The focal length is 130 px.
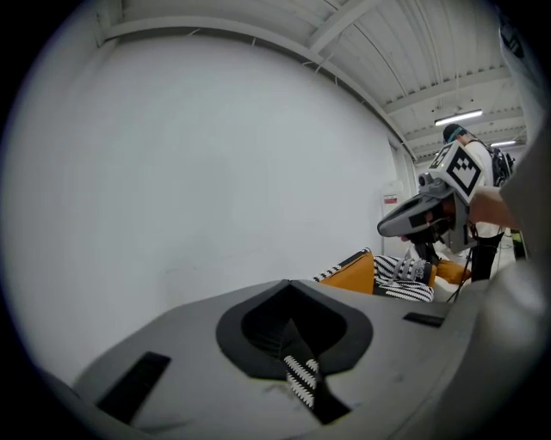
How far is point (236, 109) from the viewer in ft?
2.19

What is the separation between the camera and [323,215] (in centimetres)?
94.9

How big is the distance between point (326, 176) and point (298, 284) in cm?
104.1

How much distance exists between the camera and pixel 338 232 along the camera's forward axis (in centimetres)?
102.9

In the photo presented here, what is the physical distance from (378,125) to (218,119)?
101.12 inches

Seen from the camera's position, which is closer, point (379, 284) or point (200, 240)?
point (200, 240)

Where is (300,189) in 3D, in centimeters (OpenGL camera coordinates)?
(12.9, 18.9, -86.1)

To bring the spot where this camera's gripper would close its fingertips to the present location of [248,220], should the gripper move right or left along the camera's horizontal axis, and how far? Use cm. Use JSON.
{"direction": "left", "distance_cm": 18.2}

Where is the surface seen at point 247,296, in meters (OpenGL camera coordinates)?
(-0.022, -0.053, -0.076)

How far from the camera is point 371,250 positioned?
1286mm

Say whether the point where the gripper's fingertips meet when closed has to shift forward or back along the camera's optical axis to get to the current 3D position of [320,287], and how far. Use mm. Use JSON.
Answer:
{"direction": "back", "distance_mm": 22}

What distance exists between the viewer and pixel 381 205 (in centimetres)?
145.2

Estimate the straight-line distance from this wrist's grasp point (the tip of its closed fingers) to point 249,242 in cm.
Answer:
59.4

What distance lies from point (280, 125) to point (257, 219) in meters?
0.69

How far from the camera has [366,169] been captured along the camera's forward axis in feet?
4.32

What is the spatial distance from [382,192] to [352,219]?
2.733 feet

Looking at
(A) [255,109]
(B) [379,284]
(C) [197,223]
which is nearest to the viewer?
(C) [197,223]

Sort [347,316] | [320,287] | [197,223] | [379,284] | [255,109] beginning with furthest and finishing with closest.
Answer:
[379,284], [255,109], [197,223], [320,287], [347,316]

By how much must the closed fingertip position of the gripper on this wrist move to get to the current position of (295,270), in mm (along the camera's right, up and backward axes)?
(88, -292, -691)

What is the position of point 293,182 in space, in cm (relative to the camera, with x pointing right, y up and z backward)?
(8.0, 23.0, -83.7)

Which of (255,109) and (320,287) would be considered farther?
(255,109)

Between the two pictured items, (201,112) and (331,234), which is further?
(331,234)

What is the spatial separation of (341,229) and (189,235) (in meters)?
1.07

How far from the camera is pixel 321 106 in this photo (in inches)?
41.36

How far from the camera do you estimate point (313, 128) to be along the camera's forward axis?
0.97 meters

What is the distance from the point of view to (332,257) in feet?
3.22

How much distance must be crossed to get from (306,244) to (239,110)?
3.291 feet
